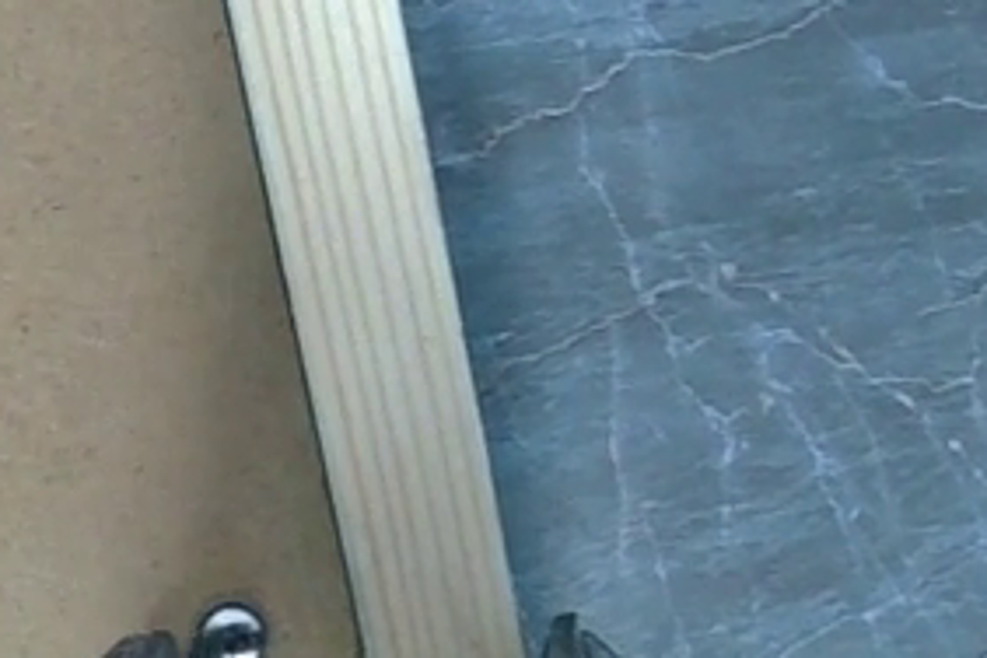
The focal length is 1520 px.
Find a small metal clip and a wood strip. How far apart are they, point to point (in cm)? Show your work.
Small metal clip: at (232, 631), depth: about 15.8 cm
Wood strip: at (376, 225), depth: about 15.0 cm
Gap across the image: about 4.4 cm
Depth gap = 15.8 - 15.0 = 0.8 cm
Distance = sqrt(gap across the image^2 + depth gap^2) = sqrt(4.4^2 + 0.8^2) = 4.5 cm
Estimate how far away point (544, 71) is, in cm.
15.8
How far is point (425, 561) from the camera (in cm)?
15.5
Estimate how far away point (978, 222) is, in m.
0.164
